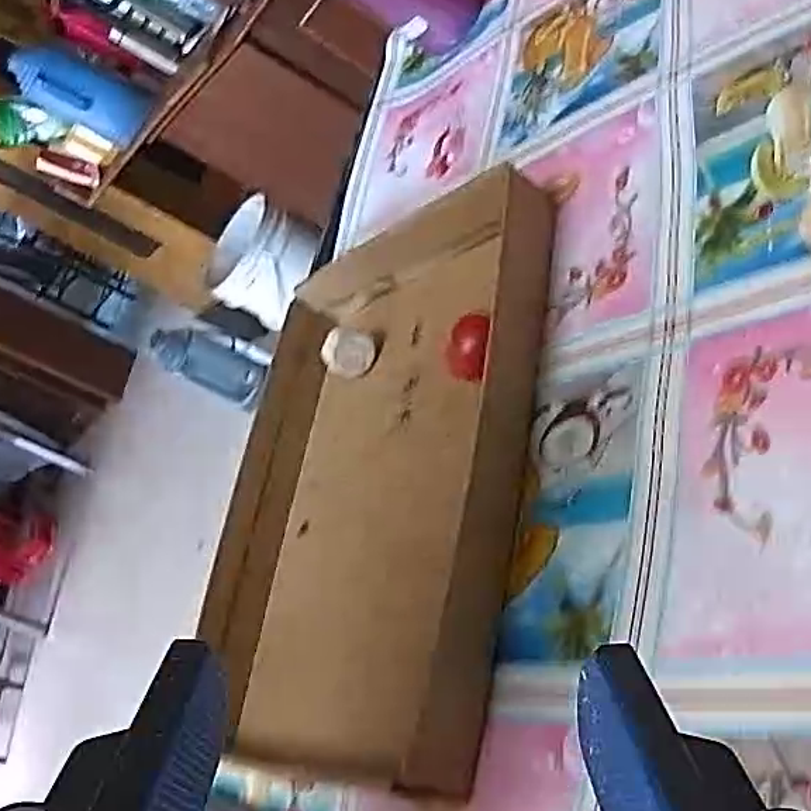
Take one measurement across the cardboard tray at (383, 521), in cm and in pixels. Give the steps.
Actual span ≈ 31.3 cm
Edge pixels: (321, 780), (434, 201)
Span in pixels = √((434 - 321)² + (780 - 201)²) = 590 px
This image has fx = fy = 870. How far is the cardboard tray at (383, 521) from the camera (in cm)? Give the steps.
Distance from the camera = focal length · actual span / span in pixels = 870 · 31.3 / 590 = 46.2 cm
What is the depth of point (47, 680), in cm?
334.5
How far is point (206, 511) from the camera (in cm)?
260.2
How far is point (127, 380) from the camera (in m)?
3.952
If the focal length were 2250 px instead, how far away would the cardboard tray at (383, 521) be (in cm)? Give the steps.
Distance from the camera = focal length · actual span / span in pixels = 2250 · 31.3 / 590 = 119.4 cm
